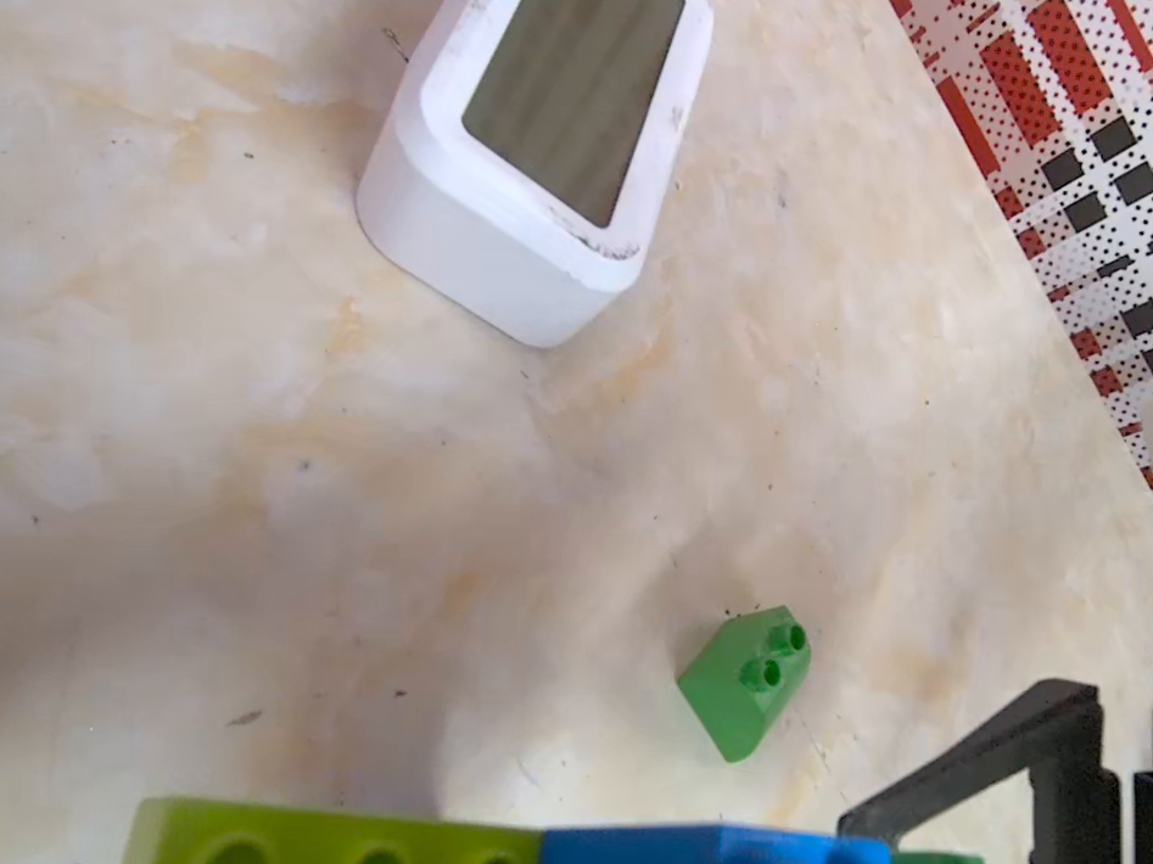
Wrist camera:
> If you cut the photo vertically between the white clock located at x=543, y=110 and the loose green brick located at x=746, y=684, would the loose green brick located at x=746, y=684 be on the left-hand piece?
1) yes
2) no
2)
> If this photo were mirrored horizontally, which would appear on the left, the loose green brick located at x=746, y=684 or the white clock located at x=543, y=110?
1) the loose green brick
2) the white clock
1)
